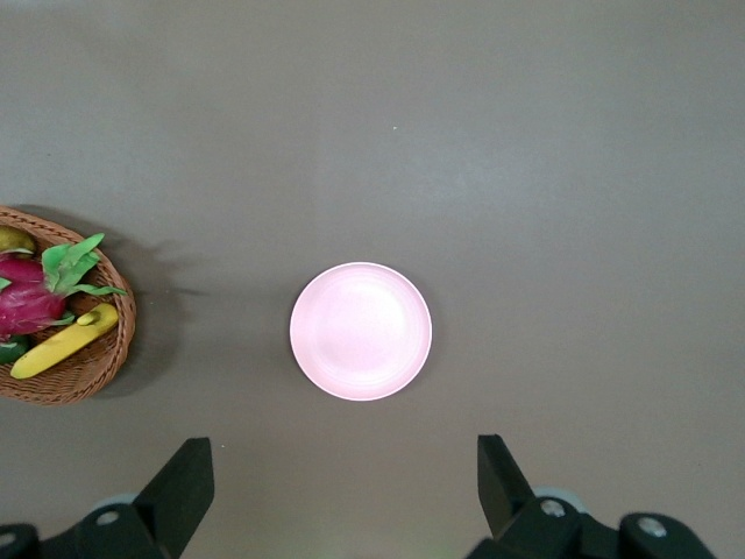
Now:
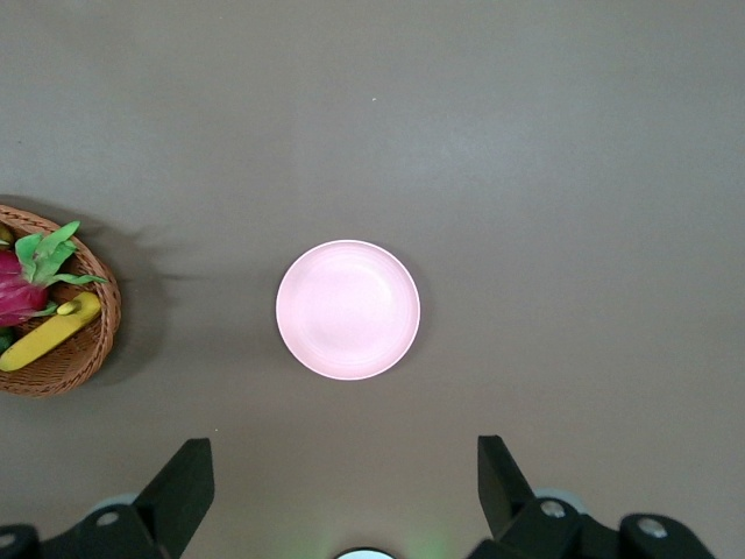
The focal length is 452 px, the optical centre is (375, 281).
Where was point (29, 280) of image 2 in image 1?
[51, 289]
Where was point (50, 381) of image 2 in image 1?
[62, 390]
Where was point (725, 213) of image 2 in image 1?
[732, 250]
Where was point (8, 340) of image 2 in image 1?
[24, 347]
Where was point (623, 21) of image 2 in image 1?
[635, 64]
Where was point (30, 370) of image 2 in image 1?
[42, 379]
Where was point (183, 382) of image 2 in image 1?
[192, 396]
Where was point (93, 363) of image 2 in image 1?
[106, 374]
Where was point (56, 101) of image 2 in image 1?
[87, 117]
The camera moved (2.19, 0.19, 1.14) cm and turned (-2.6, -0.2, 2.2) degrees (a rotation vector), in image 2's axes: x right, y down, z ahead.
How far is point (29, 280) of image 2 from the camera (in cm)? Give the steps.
In image 1: (51, 289)
Lens distortion: small
Corrected for the turn = (51, 289) rotated by (2.6, 0.2, -2.2) degrees = (54, 281)
Shift in x = 54 − 29 = 25 px
Pixels from centre = 54 − 375 = -321 px
Depth = (focal length × move right − pixels from centre × move ahead) ÷ shift = (452 × 2.19 − (-321) × 1.14) ÷ 25 = (989.88 − (-365.94)) ÷ 25 = 1355.82 ÷ 25 = 54.2 cm
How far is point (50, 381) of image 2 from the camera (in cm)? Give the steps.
In image 1: (62, 390)
Lens distortion: small
Corrected for the turn = (62, 390) rotated by (2.6, 0.2, -2.2) degrees = (72, 380)
Shift in x = 72 − 50 = 22 px
Pixels from centre = 72 − 375 = -303 px
Depth = (focal length × move right − pixels from centre × move ahead) ÷ shift = (452 × 2.19 − (-303) × 1.14) ÷ 22 = (989.88 − (-345.42)) ÷ 22 = 1335.3 ÷ 22 = 60.7 cm
